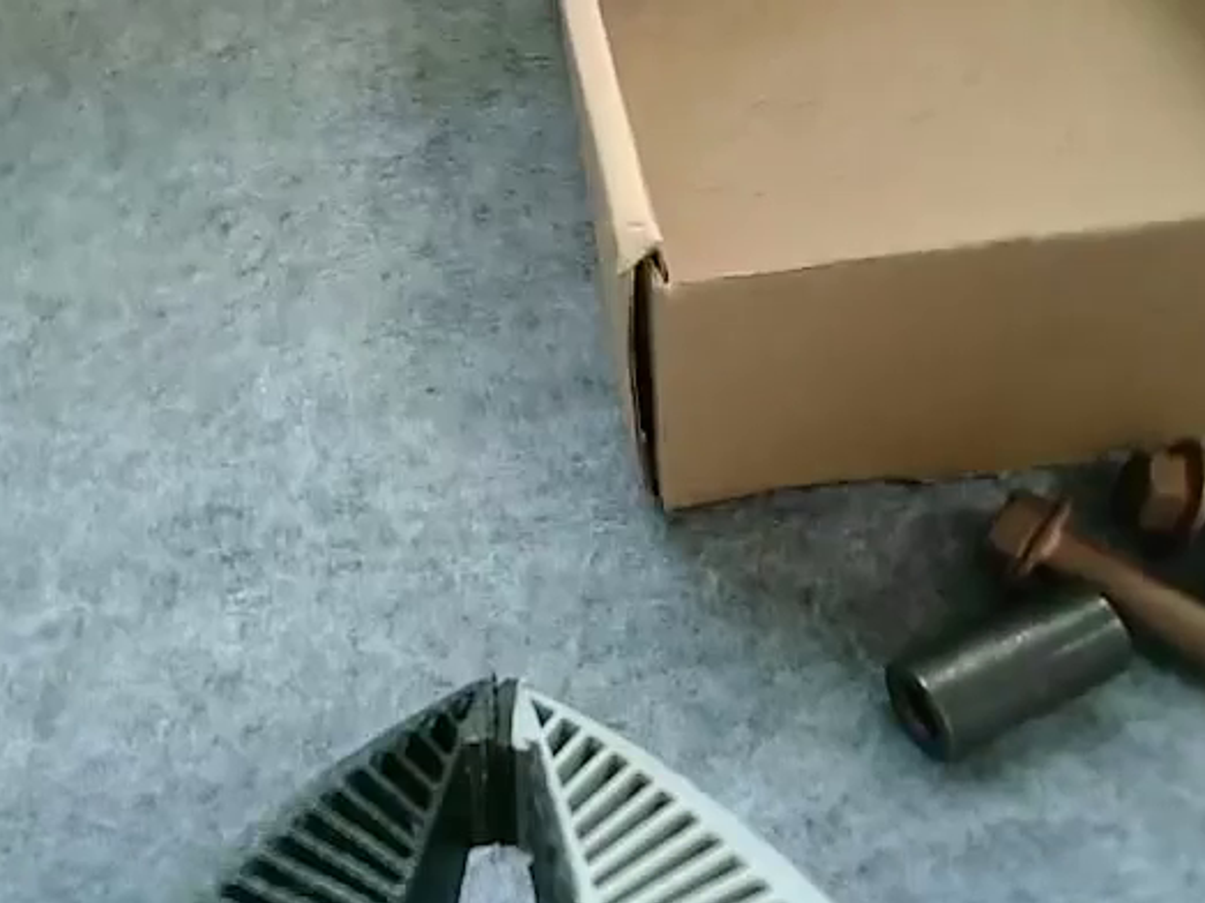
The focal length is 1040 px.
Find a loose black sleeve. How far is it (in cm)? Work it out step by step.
Pixel: (1008, 669)
Edge pixels: (898, 724), (1113, 614)
Span in pixels = sqrt((1113 - 898)^2 + (724 - 614)^2) = 242 px
Actual span ≈ 3.7 cm
Distance = focal length * actual span / span in pixels = 1040 * 3.7 / 242 = 15.9 cm
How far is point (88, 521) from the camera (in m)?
0.216
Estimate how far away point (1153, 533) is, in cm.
18.0
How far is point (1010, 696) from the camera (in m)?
0.160
